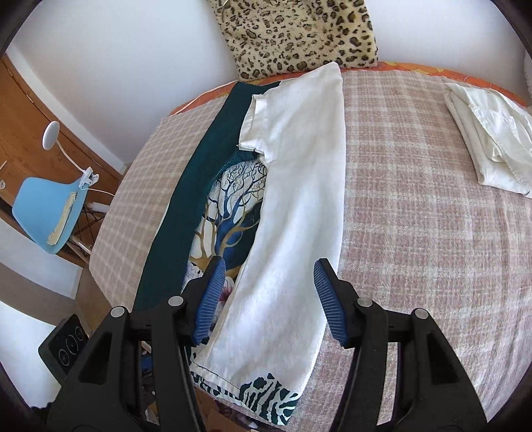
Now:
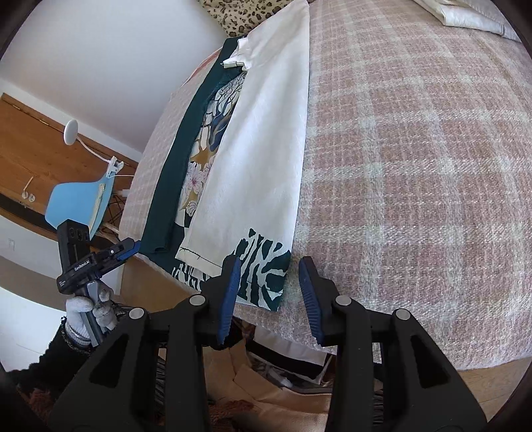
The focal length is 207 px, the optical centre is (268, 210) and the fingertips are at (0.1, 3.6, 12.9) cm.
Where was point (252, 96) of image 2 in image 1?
[278, 228]
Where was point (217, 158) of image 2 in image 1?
[237, 295]
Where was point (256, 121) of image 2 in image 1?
[282, 272]
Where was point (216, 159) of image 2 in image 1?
[236, 296]
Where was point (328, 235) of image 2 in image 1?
[330, 388]
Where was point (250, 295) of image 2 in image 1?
[271, 418]
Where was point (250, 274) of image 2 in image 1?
[269, 406]
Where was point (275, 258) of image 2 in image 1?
[290, 401]
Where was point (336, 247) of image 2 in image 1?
[333, 396]
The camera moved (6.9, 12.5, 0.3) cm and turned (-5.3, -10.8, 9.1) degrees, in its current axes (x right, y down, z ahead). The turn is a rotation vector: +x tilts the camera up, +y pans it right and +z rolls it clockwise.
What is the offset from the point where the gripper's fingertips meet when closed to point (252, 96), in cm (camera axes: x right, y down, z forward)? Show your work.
Same point in image 1: (278, 228)
Lens distortion: too large to triangulate
Depth ≈ 21.8 cm
Right of the camera ≈ -1.8 cm
Down from the camera ≈ -13.5 cm
From the fingertips = (right, down, depth) - fingertips = (-1.8, -13.5, 21.8) - (0.1, 3.6, 12.9) = (-1.9, -17.1, 8.9) cm
Would the fingertips close on that exact spot? no
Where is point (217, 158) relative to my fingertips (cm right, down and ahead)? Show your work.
Same point in image 1: (237, 295)
Lens distortion: too large to triangulate
Depth ≈ 21.0 cm
Right of the camera ≈ -5.4 cm
Down from the camera ≈ -5.6 cm
From the fingertips = (right, down, depth) - fingertips = (-5.4, -5.6, 21.0) - (0.1, 3.6, 12.9) = (-5.5, -9.2, 8.1) cm
Would the fingertips close on that exact spot? no
